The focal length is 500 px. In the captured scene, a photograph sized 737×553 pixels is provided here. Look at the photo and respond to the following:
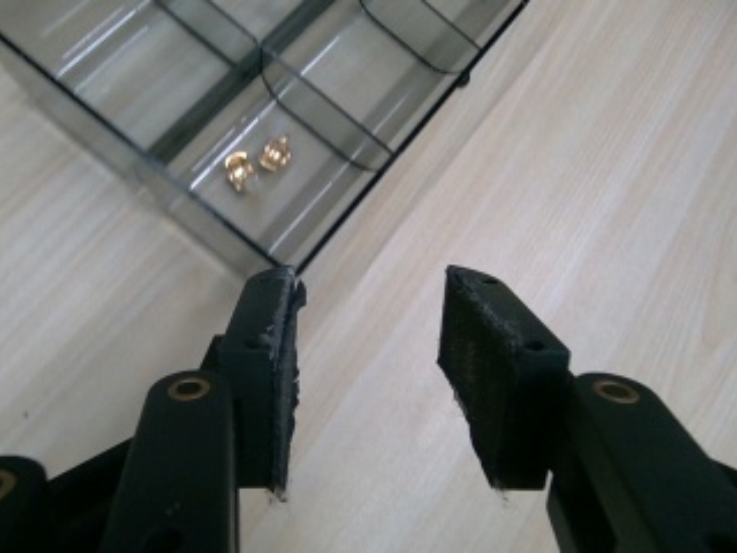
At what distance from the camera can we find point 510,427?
0.254 feet

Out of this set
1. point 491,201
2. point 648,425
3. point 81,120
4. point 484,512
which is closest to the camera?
point 648,425

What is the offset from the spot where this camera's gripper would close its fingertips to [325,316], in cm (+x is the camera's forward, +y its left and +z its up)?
(7.0, 1.6, -0.7)

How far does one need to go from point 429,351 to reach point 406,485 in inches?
1.92

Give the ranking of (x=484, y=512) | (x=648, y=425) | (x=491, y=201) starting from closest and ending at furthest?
(x=648, y=425), (x=484, y=512), (x=491, y=201)

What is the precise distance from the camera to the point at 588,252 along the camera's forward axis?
8.76 inches

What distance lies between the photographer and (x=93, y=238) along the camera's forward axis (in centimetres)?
16.6

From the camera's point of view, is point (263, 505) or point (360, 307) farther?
point (360, 307)

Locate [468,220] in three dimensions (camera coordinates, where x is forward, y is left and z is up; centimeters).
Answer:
(20.9, -4.1, 2.3)

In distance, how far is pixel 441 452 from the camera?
0.609ft

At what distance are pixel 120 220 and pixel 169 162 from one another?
0.03 m

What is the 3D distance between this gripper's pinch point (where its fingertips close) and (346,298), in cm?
7.4

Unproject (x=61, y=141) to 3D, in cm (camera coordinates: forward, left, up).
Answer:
(17.0, 11.0, 4.8)

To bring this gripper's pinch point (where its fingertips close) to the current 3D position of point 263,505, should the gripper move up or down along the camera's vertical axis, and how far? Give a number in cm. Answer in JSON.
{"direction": "down", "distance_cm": 6.9}

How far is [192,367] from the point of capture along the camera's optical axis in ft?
0.55

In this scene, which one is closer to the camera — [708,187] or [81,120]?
[81,120]

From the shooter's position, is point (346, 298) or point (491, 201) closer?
point (346, 298)

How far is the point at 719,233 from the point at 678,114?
6.1 centimetres

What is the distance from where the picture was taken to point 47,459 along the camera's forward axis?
14.9 cm

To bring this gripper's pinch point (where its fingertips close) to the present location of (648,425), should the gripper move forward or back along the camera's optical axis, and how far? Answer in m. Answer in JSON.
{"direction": "back", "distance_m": 0.049}

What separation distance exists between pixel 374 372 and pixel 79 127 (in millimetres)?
136

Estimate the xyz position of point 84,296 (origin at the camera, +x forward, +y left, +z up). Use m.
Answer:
(0.162, 0.097, -0.007)

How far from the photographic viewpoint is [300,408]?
0.17 metres

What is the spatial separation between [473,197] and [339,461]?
118 mm

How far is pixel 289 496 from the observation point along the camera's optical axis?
0.17 metres

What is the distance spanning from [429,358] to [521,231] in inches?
2.69

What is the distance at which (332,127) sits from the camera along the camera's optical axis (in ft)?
0.61
